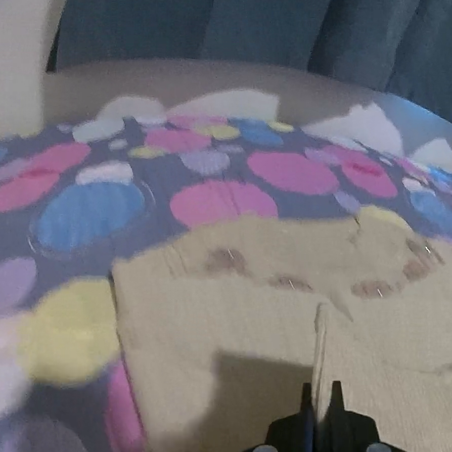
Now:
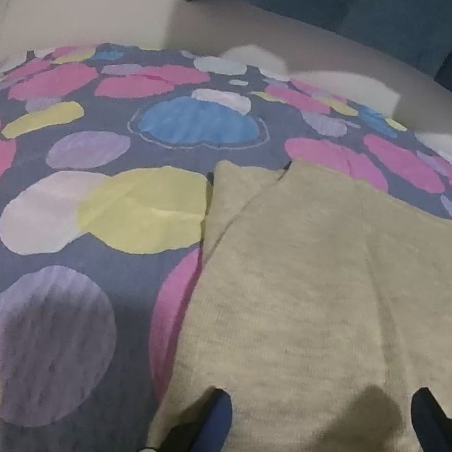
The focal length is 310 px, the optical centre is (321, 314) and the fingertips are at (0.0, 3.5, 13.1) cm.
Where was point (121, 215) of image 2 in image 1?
[51, 347]
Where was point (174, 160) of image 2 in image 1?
[75, 270]
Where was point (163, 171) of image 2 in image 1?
[70, 286]
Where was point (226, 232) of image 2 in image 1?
[137, 335]
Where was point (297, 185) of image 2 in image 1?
[187, 256]
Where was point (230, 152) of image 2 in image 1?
[121, 239]
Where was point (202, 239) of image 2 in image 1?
[121, 347]
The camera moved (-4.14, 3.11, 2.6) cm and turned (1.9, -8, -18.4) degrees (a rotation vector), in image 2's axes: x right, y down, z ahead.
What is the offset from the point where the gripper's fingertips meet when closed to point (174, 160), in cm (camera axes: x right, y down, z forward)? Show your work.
In image 1: (75, 270)
Lens distortion: large, but it has little effect on this depth
Corrected for the turn = (75, 270) rotated by (-1.9, 8, 18.4) degrees = (161, 222)
Disparity in y = 222 - 160 = 62 px
Pixels from centre = 222 - 314 = -92 px
Depth = (focal length * move down - pixels from centre * move ahead) / disparity = (310 * 3.11 - (-92) * 2.6) / 62 = (964.1 - (-239.2)) / 62 = 1203.3 / 62 = 19.4 cm
Right of the camera ≈ -11.2 cm
Down from the camera ≈ -11.7 cm
From the fingertips = (right, down, depth) - fingertips = (-11.2, -11.7, 19.4) - (0.0, 3.5, 13.1) = (-11.2, -15.2, 6.3) cm
Between the fingers? no
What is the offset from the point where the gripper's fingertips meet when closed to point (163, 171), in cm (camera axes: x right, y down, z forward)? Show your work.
In image 1: (70, 286)
Lens distortion: large, but it has little effect on this depth
Corrected for the turn = (70, 286) rotated by (-1.9, 8, 18.4) degrees = (153, 234)
Disparity in y = 234 - 171 = 63 px
Pixels from centre = 234 - 314 = -80 px
Depth = (focal length * move down - pixels from centre * move ahead) / disparity = (310 * 3.11 - (-80) * 2.6) / 63 = (964.1 - (-208)) / 63 = 1172.1 / 63 = 18.6 cm
Right of the camera ≈ -11.5 cm
Down from the camera ≈ -10.4 cm
From the fingertips = (right, down, depth) - fingertips = (-11.5, -10.4, 18.6) - (0.0, 3.5, 13.1) = (-11.5, -13.9, 5.5) cm
Between the fingers? no
